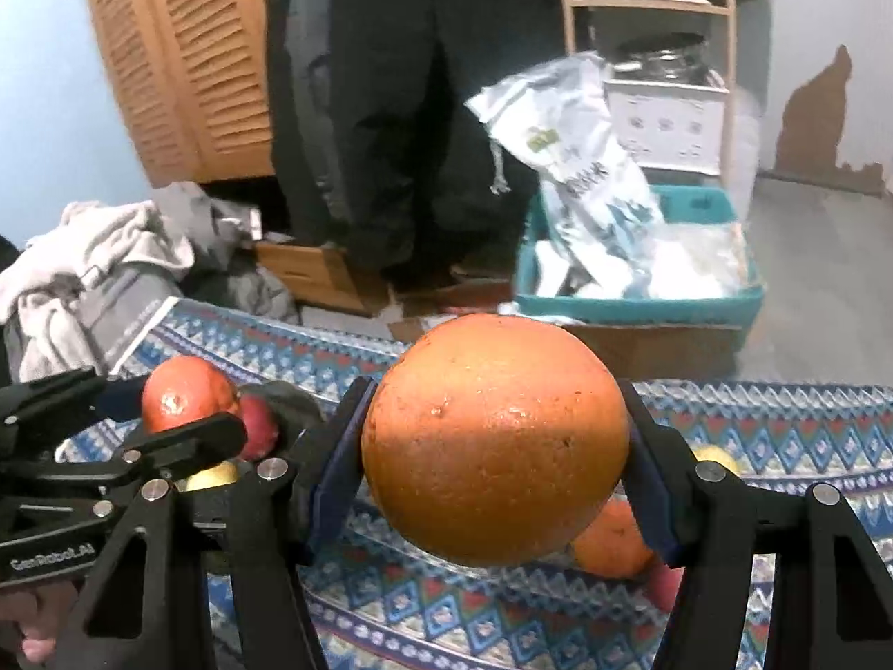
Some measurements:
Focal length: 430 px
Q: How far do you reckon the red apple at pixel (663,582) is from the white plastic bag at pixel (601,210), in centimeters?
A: 47.5 centimetres
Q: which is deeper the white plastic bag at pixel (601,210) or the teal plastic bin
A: The teal plastic bin
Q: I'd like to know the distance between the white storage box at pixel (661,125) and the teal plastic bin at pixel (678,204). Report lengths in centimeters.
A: 14.3 centimetres
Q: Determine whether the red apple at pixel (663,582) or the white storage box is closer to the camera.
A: The red apple
